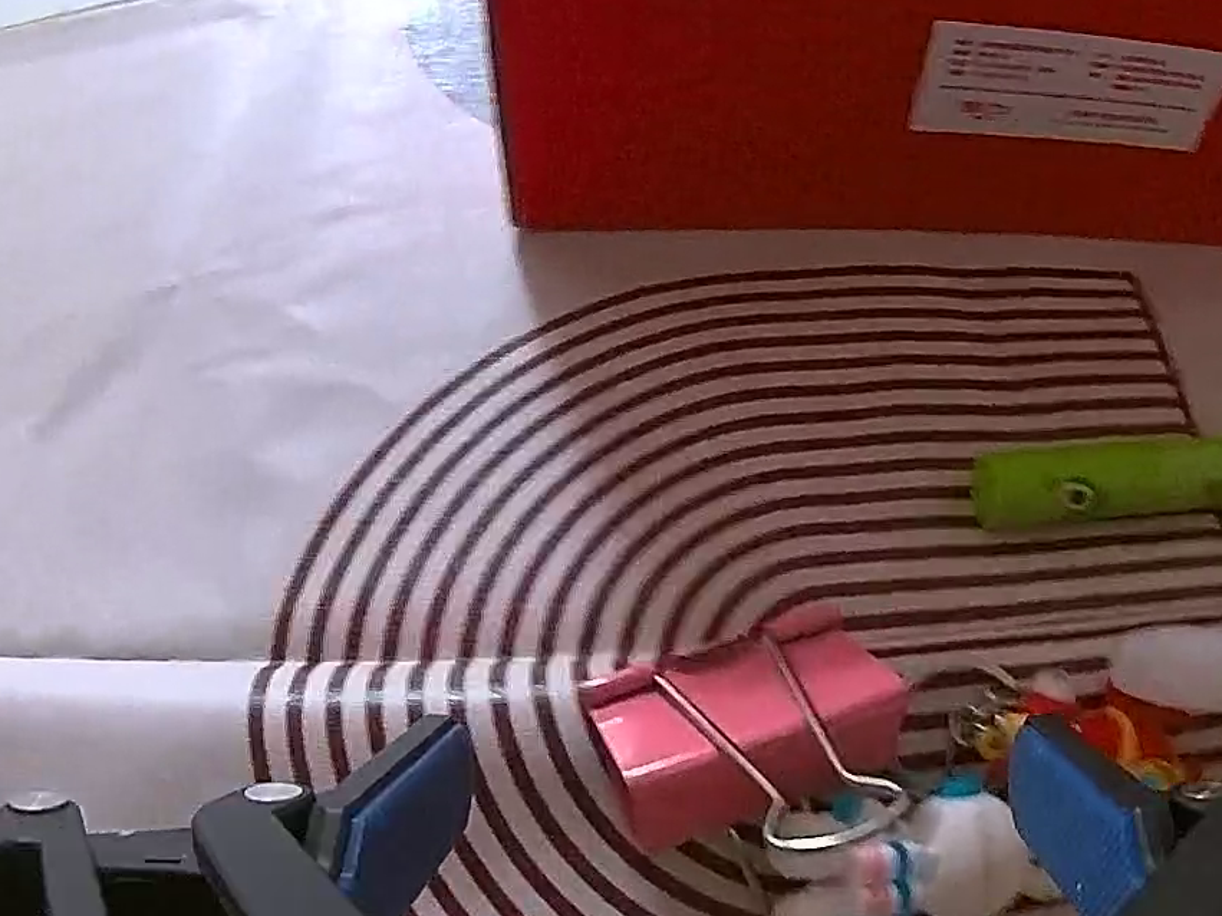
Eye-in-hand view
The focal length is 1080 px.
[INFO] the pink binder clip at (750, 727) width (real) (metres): 0.05
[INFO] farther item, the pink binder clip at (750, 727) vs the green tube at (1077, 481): green tube
